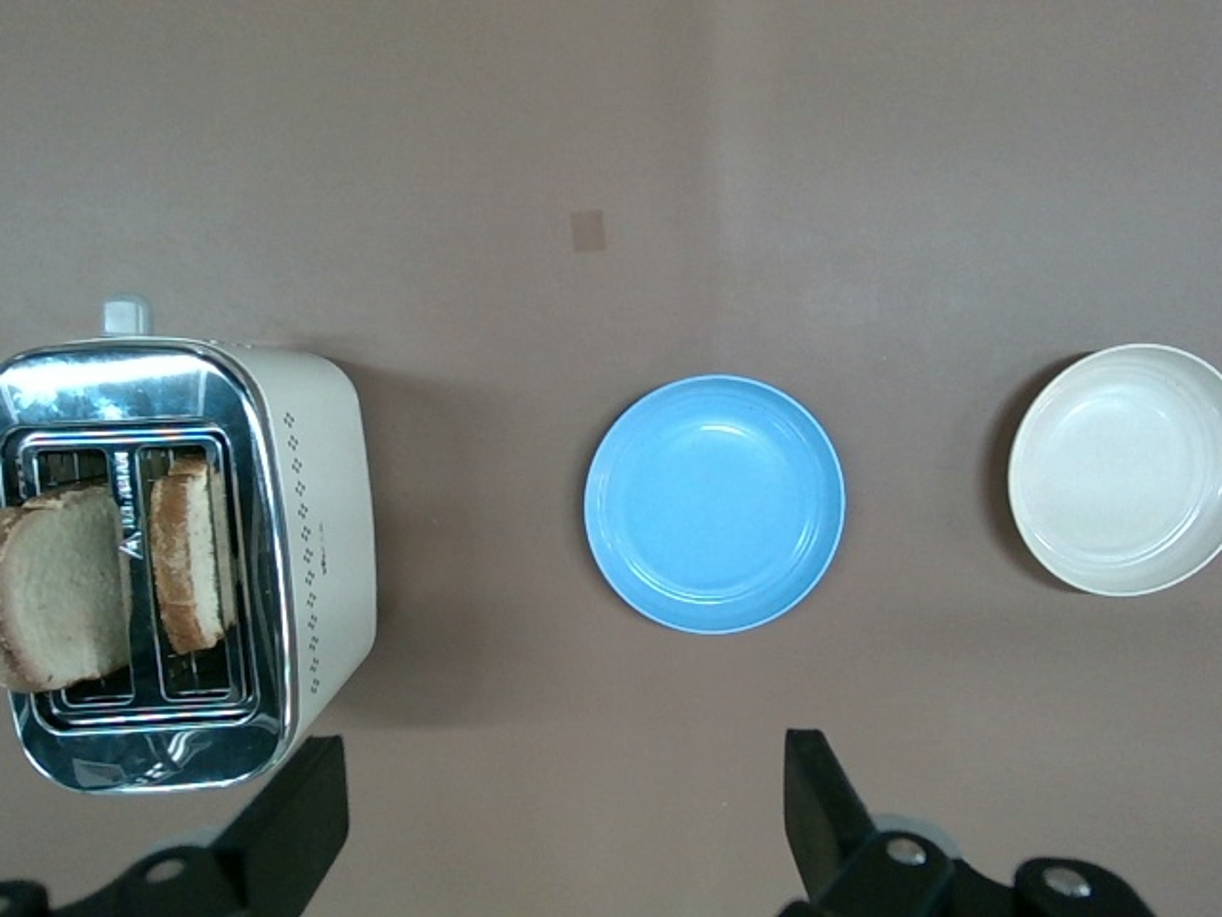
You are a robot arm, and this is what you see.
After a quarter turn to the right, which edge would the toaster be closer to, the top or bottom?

Top.

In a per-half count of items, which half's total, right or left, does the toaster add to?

Left.

